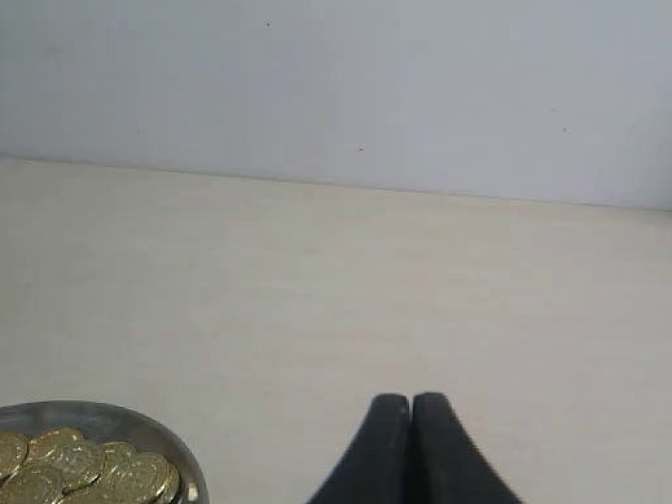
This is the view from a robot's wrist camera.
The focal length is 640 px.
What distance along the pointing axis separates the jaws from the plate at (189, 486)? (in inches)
6.8
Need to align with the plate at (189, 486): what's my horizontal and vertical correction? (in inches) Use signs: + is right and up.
(-4.4, -6.0)
